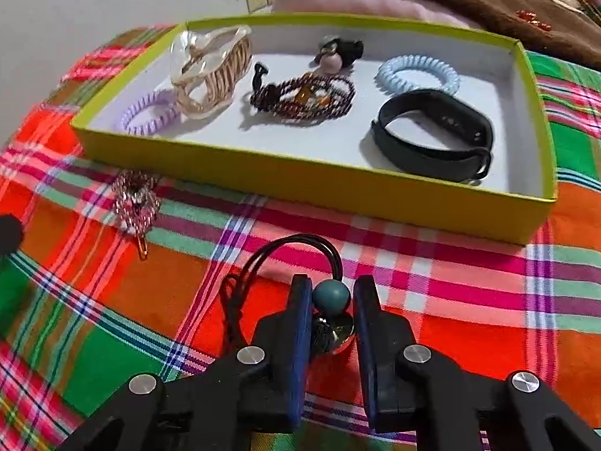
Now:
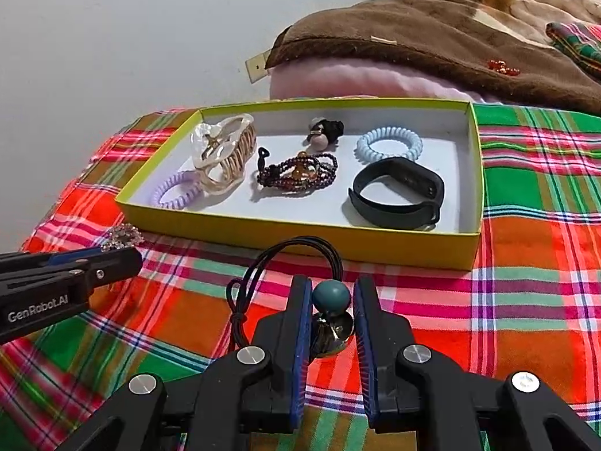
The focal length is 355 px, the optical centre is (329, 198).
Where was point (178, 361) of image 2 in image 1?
[129, 340]
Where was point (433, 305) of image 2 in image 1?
[479, 289]
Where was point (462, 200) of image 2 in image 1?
[511, 155]
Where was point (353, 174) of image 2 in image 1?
[377, 104]
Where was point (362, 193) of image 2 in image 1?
[388, 128]
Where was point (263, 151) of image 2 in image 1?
[260, 68]
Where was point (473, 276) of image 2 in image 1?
[527, 254]
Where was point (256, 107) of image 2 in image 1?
[255, 20]
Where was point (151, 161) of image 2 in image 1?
[120, 77]
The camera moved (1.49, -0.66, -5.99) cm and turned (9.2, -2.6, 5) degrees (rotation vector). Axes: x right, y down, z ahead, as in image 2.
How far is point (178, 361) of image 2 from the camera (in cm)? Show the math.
In image 1: (129, 340)
Lens distortion: too large to triangulate
Depth by eye ≈ 18.0 cm
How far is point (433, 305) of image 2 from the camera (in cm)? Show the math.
In image 1: (479, 289)
Lens distortion: too large to triangulate
Depth by eye ≈ 18.5 cm
